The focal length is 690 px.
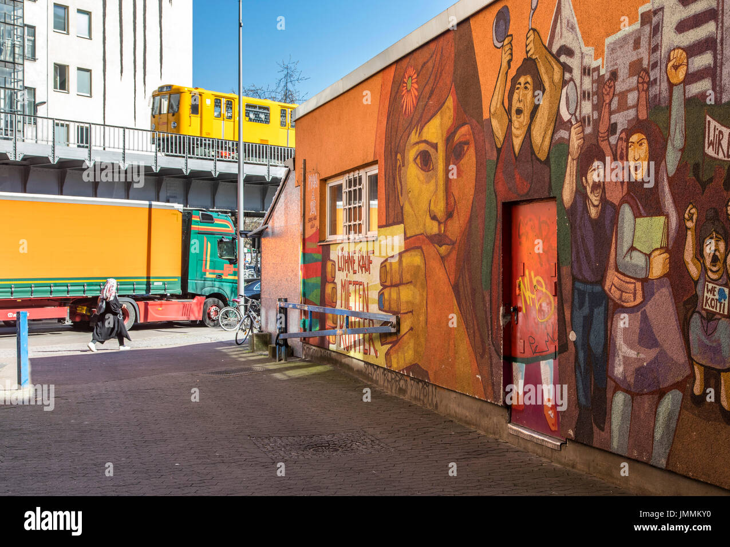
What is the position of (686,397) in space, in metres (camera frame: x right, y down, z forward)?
(2.26, 0.87, 4.80)

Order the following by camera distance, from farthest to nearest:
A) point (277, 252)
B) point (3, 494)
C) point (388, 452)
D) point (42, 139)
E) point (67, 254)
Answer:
point (42, 139) > point (67, 254) > point (277, 252) > point (388, 452) > point (3, 494)

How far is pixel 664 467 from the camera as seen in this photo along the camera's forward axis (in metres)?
4.95

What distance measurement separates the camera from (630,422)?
5289 mm

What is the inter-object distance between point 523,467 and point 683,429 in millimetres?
1625

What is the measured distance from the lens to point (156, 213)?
66.6 feet

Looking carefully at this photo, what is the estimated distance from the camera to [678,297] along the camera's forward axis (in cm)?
491

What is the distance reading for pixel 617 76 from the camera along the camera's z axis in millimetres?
5496

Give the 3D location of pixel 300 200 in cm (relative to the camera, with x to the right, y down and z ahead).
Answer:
(-125, -141, 1325)

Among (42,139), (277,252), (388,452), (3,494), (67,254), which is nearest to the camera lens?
(3,494)

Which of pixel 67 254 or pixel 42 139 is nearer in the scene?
pixel 67 254

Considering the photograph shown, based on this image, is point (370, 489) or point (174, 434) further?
point (174, 434)

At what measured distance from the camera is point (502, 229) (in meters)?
7.01

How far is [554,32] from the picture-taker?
6.25m

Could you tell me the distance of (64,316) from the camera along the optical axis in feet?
60.7

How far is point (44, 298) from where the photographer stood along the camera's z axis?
18.3m

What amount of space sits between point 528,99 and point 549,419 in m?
3.06

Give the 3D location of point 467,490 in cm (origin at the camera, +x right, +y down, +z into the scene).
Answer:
(80, 171, 538)

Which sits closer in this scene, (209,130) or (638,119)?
(638,119)

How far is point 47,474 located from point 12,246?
13680 millimetres

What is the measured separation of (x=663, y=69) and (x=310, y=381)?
7.11m

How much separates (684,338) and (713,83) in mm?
1768

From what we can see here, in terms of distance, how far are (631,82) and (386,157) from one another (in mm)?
4806
